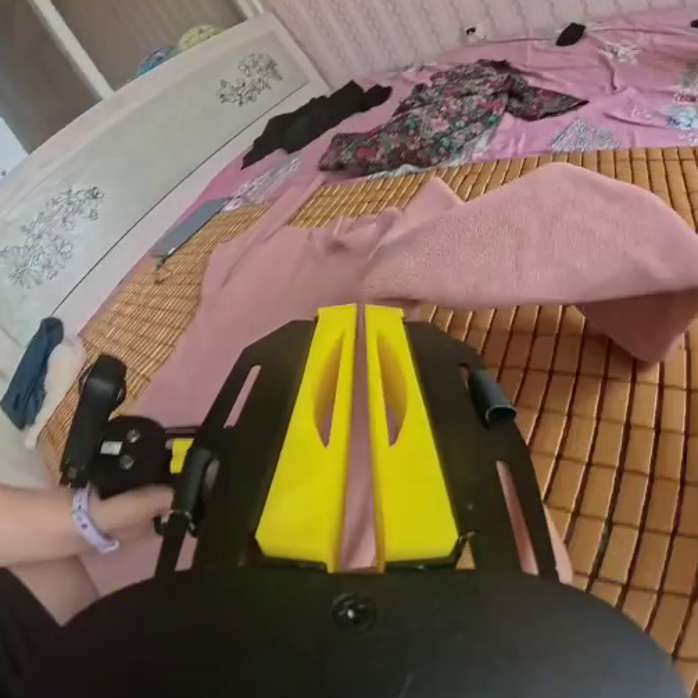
**Question:** Check whether the floral garment @ (448, 106) lies at a greater depth than pixel (311, 14).
**Answer:** no

